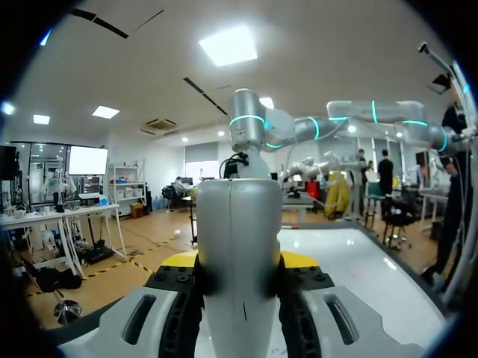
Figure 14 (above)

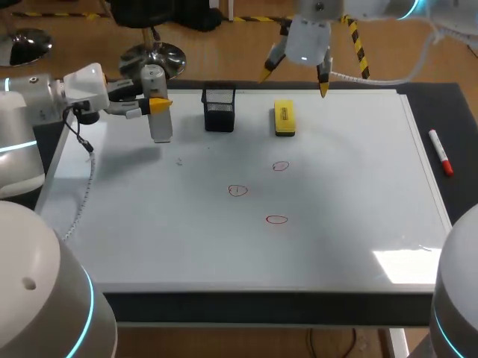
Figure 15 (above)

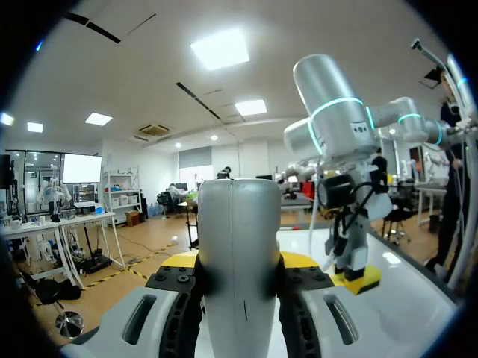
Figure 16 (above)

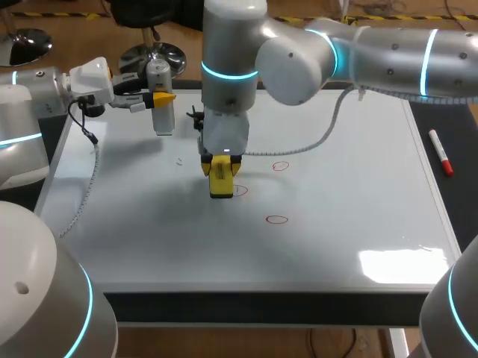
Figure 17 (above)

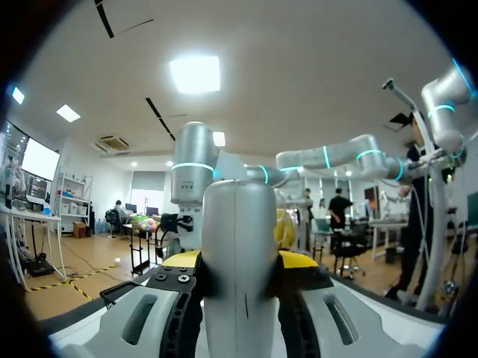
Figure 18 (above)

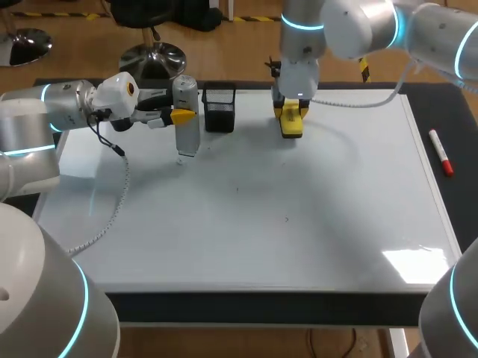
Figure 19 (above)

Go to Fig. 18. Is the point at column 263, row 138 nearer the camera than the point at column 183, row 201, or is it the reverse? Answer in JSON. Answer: {"estimate": "point at column 183, row 201"}
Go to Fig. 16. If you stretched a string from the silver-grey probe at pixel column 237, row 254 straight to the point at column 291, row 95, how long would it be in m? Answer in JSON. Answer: {"estimate_m": 3.28}
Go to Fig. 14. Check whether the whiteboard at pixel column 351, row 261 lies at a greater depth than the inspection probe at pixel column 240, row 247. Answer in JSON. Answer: {"estimate": true}
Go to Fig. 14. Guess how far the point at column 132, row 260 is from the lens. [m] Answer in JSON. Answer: {"estimate_m": 1.51}
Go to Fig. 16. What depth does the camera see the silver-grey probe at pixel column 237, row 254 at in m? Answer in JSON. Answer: {"estimate_m": 0.07}
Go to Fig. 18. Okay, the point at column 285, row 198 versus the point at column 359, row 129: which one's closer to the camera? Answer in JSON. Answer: {"estimate": "point at column 285, row 198"}
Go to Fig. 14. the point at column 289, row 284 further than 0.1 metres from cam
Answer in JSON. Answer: {"estimate": false}
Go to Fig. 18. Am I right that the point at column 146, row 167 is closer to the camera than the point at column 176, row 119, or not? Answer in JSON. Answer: {"estimate": false}
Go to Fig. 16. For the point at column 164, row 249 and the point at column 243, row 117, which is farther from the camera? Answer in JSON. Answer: {"estimate": "point at column 243, row 117"}
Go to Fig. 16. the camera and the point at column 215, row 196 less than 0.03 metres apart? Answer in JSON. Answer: {"estimate": false}
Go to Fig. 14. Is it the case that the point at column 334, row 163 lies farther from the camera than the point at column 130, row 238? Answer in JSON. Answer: {"estimate": false}
